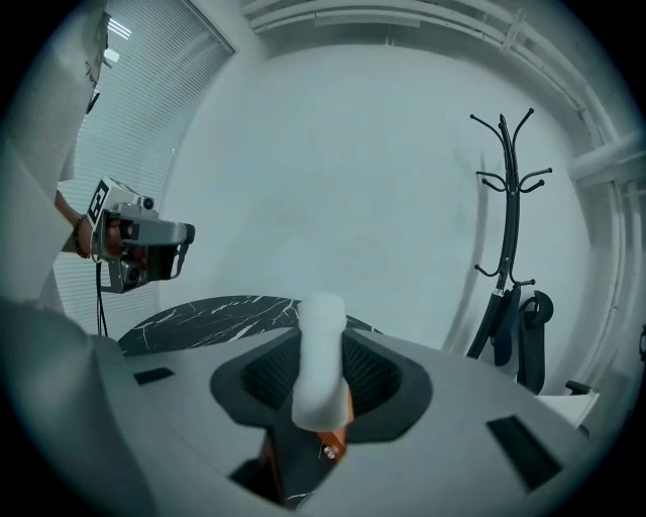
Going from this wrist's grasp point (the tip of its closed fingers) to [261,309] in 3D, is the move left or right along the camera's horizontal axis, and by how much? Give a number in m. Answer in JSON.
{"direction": "left", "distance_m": 0.236}

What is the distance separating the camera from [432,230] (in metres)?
0.58

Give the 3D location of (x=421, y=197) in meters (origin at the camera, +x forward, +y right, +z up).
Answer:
(0.584, 0.425, 0.247)

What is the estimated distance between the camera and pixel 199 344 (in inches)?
10.70

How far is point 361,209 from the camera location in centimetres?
65.0

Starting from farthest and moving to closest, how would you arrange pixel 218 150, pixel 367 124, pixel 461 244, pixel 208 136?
pixel 218 150 > pixel 208 136 > pixel 367 124 > pixel 461 244

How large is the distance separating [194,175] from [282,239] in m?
0.79

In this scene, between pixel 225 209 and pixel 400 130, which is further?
pixel 225 209

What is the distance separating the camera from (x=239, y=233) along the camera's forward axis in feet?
2.64

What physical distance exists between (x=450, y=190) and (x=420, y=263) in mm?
369

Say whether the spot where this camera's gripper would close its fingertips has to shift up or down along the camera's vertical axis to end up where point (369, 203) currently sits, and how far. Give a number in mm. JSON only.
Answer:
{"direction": "up", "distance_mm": 274}

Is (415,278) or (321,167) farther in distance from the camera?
(321,167)

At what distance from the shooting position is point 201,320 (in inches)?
14.07

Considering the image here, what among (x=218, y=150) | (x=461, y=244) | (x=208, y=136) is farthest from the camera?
(x=218, y=150)

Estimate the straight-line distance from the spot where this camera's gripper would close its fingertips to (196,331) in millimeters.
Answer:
426

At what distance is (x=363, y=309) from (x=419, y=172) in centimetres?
68.0

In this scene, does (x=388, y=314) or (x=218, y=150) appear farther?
(x=218, y=150)

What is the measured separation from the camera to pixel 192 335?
289 millimetres

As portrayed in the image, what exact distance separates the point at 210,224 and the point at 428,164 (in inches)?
51.15

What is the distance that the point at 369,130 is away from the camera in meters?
0.62

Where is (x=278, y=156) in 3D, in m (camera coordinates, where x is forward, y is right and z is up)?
(0.740, -0.261, 0.540)

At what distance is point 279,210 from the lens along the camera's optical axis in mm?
744

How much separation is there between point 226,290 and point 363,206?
2.998 feet

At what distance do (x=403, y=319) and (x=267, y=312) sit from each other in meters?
0.58

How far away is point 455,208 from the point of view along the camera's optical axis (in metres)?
0.55

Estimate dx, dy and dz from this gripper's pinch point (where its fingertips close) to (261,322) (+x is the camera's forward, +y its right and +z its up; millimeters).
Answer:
(350, -202, -177)

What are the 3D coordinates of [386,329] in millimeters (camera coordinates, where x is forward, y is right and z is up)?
(630, 281, -353)
